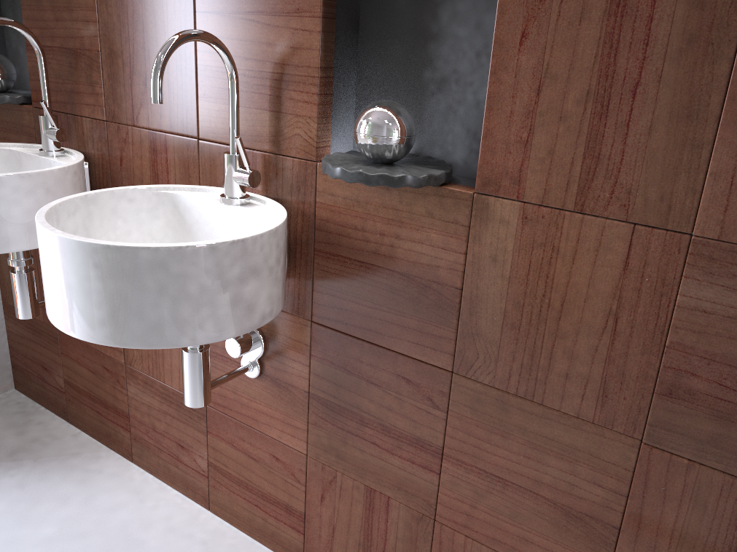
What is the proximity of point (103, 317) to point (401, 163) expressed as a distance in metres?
0.53

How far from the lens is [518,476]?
43.1 inches

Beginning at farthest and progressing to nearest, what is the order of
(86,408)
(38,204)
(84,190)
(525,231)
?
1. (86,408)
2. (84,190)
3. (38,204)
4. (525,231)

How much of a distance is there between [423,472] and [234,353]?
0.46 meters

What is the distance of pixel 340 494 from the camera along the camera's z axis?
1.36 m

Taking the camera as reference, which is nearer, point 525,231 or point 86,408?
point 525,231

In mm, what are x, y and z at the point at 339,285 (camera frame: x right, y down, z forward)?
(-55, 17, 1219)

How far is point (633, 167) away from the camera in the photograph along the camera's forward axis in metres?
0.87

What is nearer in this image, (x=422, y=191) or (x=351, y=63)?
(x=422, y=191)

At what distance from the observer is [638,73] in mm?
834

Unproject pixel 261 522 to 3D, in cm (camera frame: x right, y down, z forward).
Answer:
(-26, 59, 155)

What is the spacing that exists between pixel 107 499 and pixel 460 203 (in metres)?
1.27

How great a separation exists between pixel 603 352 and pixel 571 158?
288mm

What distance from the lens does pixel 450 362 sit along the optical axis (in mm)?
1117

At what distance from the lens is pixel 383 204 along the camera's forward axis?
43.9 inches

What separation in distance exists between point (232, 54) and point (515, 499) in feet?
3.16

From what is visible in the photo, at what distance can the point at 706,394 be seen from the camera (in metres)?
0.88

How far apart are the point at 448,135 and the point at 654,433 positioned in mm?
586

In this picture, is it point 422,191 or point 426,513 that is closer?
point 422,191

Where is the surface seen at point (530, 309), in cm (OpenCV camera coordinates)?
(25, 5, 100)

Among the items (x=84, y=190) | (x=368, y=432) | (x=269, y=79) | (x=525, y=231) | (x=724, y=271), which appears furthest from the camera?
(x=84, y=190)

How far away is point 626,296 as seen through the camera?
915 mm

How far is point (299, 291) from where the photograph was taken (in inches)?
50.4
